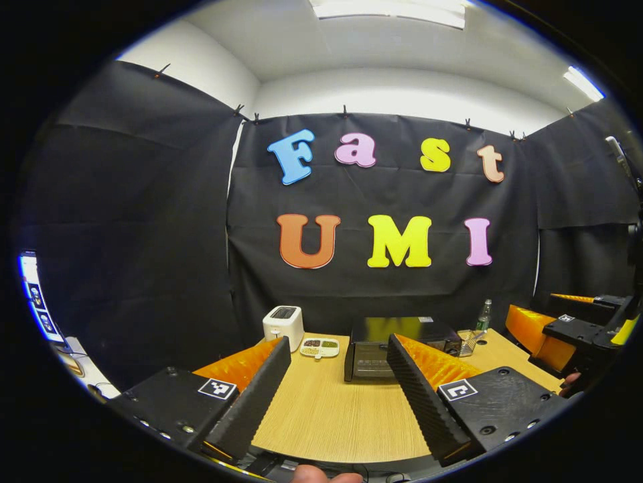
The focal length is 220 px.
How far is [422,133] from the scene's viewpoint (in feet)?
3.15

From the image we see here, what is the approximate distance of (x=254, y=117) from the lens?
43.76 inches

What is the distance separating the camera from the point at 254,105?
1176mm

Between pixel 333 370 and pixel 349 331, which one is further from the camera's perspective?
pixel 349 331

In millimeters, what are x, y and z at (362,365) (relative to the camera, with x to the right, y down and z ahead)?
(99, 379, 478)

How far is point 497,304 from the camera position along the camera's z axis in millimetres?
803

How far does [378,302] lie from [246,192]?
88.9 cm

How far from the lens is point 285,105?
1.12 metres

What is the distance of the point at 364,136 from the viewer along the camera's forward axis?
100.3 cm

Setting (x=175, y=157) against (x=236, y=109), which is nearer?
(x=175, y=157)

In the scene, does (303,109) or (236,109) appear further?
(303,109)

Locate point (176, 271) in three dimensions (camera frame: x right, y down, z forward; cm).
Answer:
(-59.2, 12.9, 71.4)

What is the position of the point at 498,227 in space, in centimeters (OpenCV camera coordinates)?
(91.3, -9.0, 83.1)

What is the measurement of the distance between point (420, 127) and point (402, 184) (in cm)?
44.8

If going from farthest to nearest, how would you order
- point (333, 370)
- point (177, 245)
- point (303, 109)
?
1. point (303, 109)
2. point (177, 245)
3. point (333, 370)

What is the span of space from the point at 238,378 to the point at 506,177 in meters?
1.40

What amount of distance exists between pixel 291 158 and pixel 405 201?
2.053 feet

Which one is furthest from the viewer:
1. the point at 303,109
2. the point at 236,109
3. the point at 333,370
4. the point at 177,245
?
the point at 303,109

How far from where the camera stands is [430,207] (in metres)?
0.96

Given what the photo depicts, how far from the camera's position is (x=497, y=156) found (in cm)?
83.5

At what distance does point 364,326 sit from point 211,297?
0.69 meters

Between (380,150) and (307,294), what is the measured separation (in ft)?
2.96

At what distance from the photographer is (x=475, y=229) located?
883 mm
